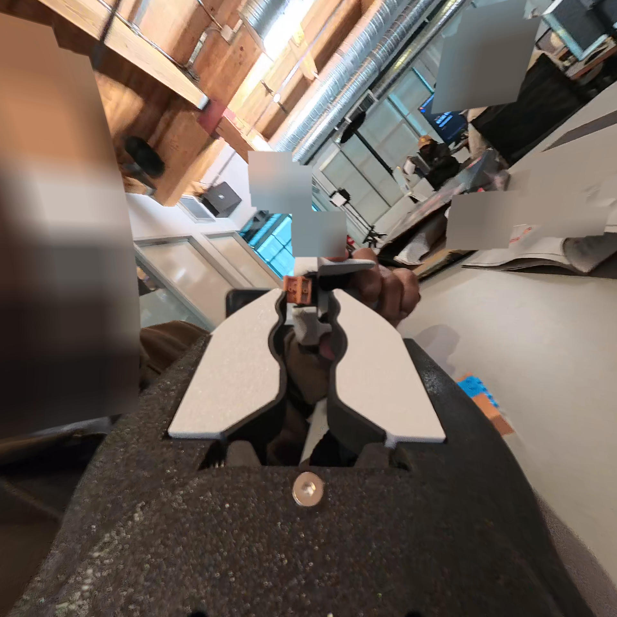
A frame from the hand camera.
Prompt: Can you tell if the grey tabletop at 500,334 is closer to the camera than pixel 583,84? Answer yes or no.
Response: Yes

